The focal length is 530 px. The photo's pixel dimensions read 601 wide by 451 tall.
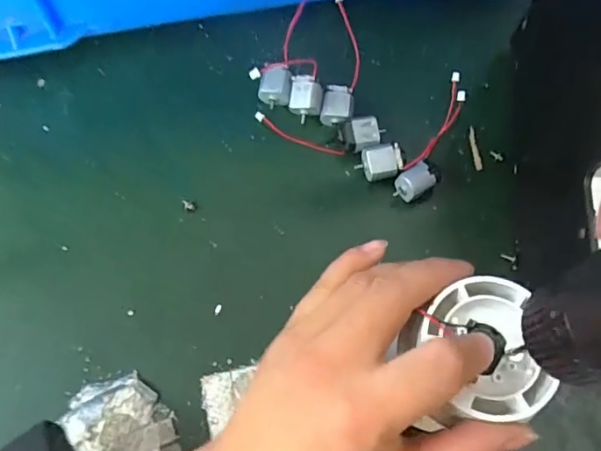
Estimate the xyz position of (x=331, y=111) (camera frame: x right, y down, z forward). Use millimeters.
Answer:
(18, -67, 314)

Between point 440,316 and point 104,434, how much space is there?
7.04 inches

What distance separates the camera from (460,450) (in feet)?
0.643

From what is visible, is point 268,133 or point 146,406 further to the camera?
point 268,133

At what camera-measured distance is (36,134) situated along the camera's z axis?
1.049 feet

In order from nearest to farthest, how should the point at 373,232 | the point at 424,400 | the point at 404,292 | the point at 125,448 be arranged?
1. the point at 424,400
2. the point at 404,292
3. the point at 125,448
4. the point at 373,232

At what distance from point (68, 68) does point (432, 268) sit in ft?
0.852

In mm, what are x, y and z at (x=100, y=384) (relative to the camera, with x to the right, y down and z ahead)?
(-104, 83, 276)

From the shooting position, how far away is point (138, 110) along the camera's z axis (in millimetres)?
329

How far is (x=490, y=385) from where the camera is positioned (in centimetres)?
20.5

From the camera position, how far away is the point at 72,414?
0.889 ft

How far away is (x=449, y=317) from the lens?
8.12 inches

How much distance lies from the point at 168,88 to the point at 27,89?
87 mm

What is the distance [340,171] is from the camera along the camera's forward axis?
317mm

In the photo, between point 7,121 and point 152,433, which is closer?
point 152,433

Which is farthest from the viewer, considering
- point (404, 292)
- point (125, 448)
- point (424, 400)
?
point (125, 448)

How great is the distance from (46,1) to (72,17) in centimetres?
1.6

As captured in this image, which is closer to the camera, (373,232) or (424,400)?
(424,400)

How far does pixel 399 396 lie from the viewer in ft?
0.569

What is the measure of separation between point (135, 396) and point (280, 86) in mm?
192

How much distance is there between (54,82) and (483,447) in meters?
0.311

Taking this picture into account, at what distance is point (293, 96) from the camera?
1.042 feet

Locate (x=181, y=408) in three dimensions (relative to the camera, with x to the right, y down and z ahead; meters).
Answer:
(-0.062, 0.095, 0.275)
